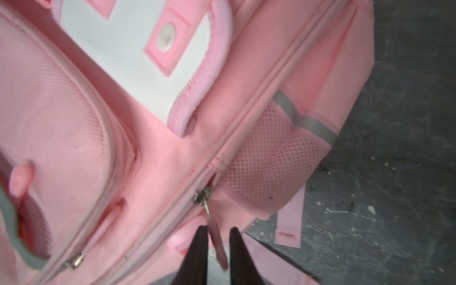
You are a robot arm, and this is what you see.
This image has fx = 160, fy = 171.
### fingers to the grey reflective strip at (304, 122) how far
about 9.3 centimeters

### How far apart sideways are the gripper tips and the strap at (287, 229), and in what direction?
right: 7.9 centimeters

### Would the tool's pointing direction hit within 3 centimeters of the bag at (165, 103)?
no

### Along the approach direction, how far is the strap at (287, 229) past the fingertips?
about 5.7 centimeters

